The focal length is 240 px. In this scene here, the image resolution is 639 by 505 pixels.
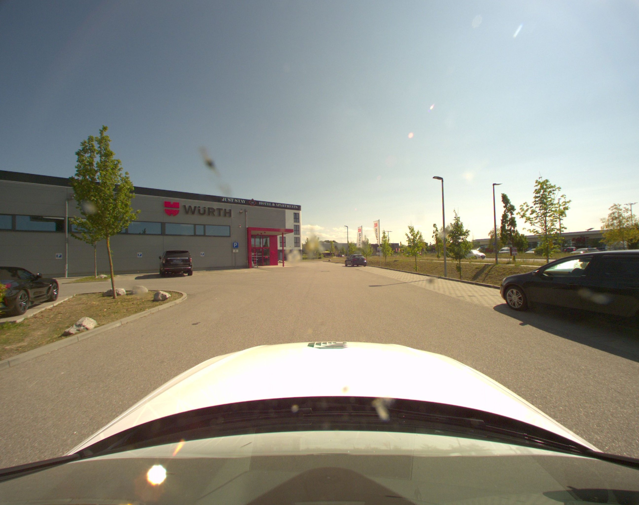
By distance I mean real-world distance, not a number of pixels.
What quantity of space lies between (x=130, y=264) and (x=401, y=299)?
22.6 m

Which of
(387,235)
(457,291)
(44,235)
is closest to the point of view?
(457,291)

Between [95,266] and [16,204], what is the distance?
601cm

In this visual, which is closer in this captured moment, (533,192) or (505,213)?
(533,192)

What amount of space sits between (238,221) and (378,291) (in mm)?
20225

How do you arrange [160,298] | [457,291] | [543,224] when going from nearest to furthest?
[160,298] < [457,291] < [543,224]

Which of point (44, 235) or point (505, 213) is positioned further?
point (505, 213)

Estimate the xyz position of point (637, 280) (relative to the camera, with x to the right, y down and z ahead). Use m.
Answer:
(5.03, 0.46, 3.83)

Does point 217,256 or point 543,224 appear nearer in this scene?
point 543,224

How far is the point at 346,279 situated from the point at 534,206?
10575mm

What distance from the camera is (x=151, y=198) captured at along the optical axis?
21163 mm

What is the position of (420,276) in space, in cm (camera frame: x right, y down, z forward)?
(592, 156, 1471)

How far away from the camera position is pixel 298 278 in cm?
1468

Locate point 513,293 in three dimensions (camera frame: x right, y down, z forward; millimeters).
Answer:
(4869, 1064, 6150)

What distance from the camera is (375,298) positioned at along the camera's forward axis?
25.9ft

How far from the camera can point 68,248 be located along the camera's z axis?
18.1 m

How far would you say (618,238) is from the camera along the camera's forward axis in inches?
1243

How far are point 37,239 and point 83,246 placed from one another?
95.4 inches

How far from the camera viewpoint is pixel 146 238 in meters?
20.9

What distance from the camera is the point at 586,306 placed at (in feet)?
14.7

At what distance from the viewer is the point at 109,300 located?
8.18 metres

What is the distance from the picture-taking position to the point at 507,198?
80.2 feet

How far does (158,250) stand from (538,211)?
27.3 metres
